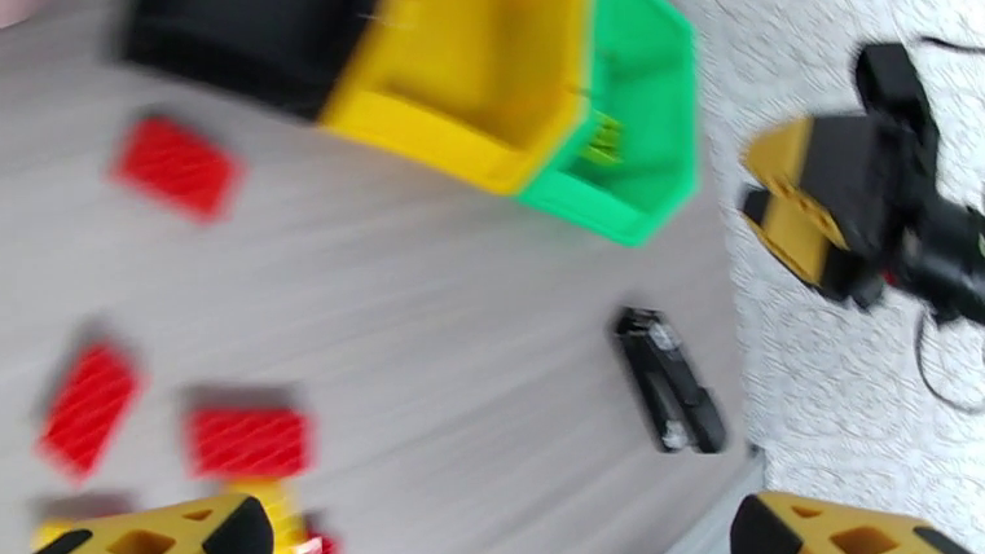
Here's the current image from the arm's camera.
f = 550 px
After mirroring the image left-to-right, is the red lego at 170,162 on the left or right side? right
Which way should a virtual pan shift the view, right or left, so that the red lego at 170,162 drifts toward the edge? right
